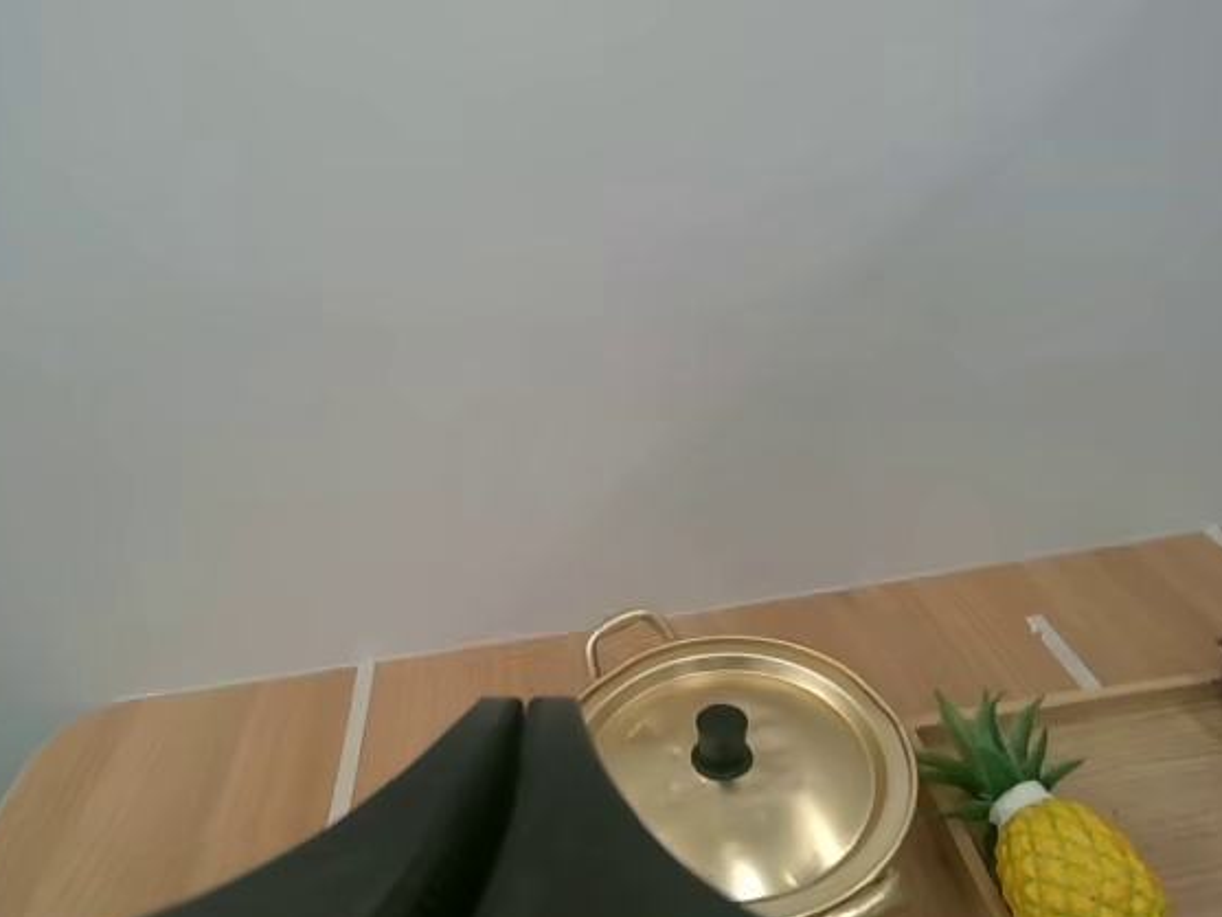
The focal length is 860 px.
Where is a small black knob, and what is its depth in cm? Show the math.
Location: (725, 744)
Endpoints: (722, 705), (722, 782)
Span in the image = 782 - 705 = 77 px
Actual span ≈ 3.4 cm
Depth = focal length * actual span / span in the image = 860 * 3.4 / 77 = 38.0 cm
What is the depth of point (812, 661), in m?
0.44
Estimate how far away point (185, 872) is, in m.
0.47
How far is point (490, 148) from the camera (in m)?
0.42
